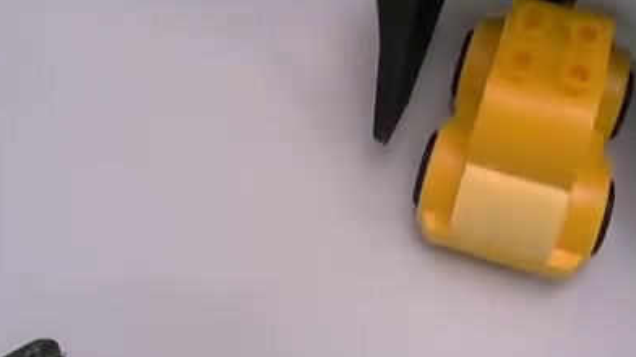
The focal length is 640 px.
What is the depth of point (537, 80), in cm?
18.5
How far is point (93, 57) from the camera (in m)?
0.268
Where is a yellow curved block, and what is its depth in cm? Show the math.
Pixel: (516, 184)
Edges: (500, 263), (558, 6)
Span in the image = √((558 − 500)² + (263 − 6)²) = 263 px
Real span ≈ 8.2 cm
Distance from the camera = focal length × real span ÷ span in the image = 640 × 8.2 ÷ 263 = 20.0 cm
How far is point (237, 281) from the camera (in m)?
0.215
